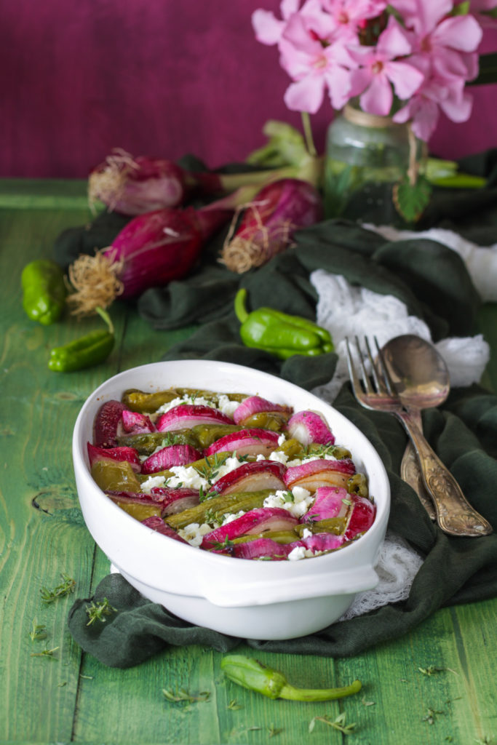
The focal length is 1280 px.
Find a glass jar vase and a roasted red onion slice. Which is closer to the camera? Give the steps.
Glass jar vase: at (366, 164), depth: about 115.6 cm
Roasted red onion slice: at (251, 525), depth: about 75.9 cm
Compare the depths: 75.9 < 115.6
Answer: roasted red onion slice
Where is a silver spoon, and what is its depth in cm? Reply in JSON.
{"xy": [417, 396], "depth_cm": 96.5}
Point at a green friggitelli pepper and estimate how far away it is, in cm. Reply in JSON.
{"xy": [277, 681], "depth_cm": 74.9}
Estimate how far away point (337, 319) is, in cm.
104.2
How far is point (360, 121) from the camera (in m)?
1.14
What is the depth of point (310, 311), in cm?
106.6
